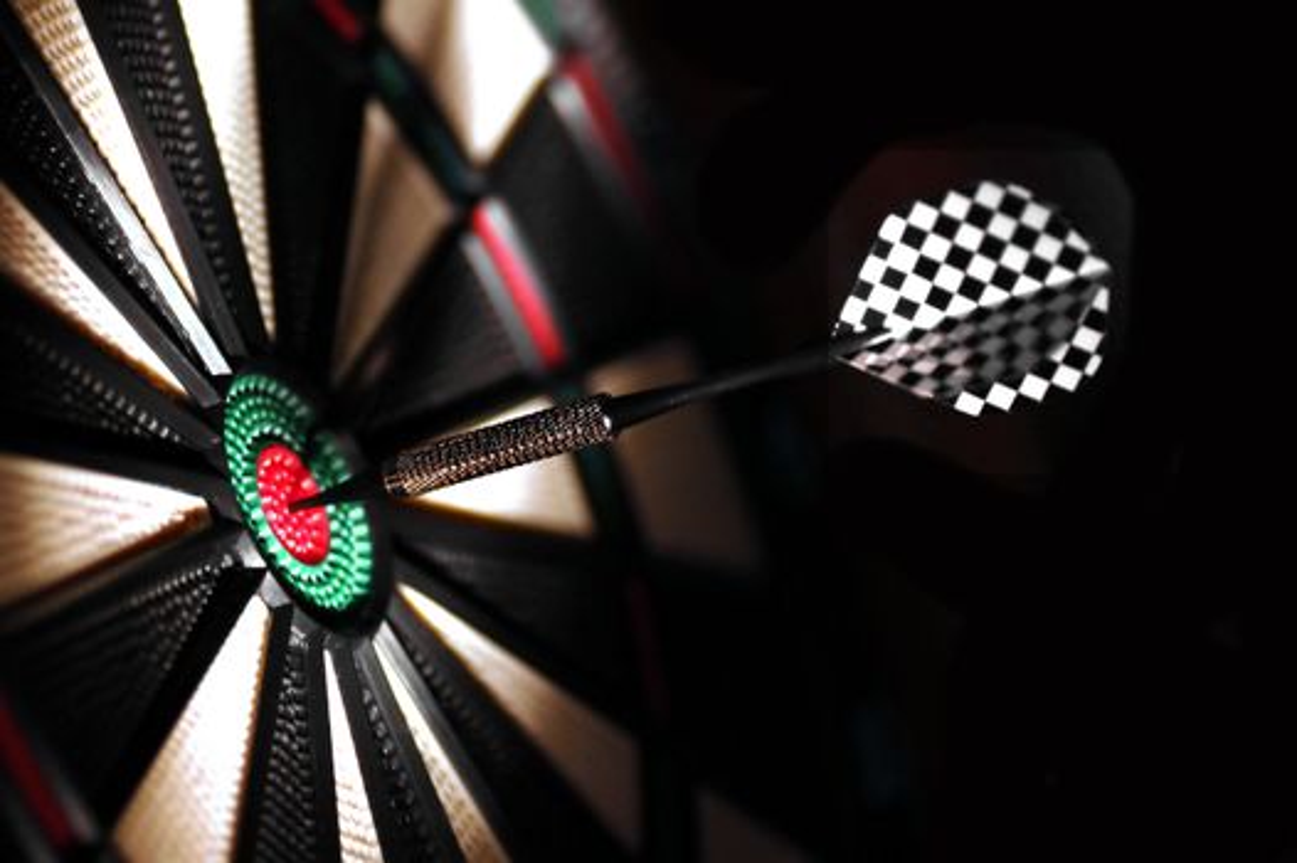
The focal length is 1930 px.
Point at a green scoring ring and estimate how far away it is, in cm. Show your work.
Location: (329, 467)
Endpoints: (242, 376), (351, 610)
Span in pixels = √((351 − 242)² + (610 − 376)²) = 258 px
Actual span ≈ 2.9 cm
Depth = focal length × actual span / span in pixels = 1930 × 2.9 / 258 = 21.7 cm
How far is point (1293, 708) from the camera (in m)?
0.24
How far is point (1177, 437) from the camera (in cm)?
24.8
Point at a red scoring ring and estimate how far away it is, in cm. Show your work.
Location: (282, 494)
Endpoints: (270, 447), (314, 563)
Span in pixels = √((314 − 270)² + (563 − 447)²) = 124 px
Actual span ≈ 1.4 cm
Depth = focal length × actual span / span in pixels = 1930 × 1.4 / 124 = 21.8 cm
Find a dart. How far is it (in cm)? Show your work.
Location: (898, 329)
Endpoints: (292, 506), (1105, 262)
Span in pixels = √((1105 − 292)² + (506 − 262)²) = 849 px
Actual span ≈ 10.3 cm
Depth = focal length × actual span / span in pixels = 1930 × 10.3 / 849 = 23.4 cm
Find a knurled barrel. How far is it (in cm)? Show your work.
Location: (499, 447)
Endpoints: (383, 482), (607, 415)
Span in pixels = √((607 − 383)² + (482 − 415)²) = 234 px
Actual span ≈ 2.5 cm
Depth = focal length × actual span / span in pixels = 1930 × 2.5 / 234 = 20.6 cm
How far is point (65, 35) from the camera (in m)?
0.20
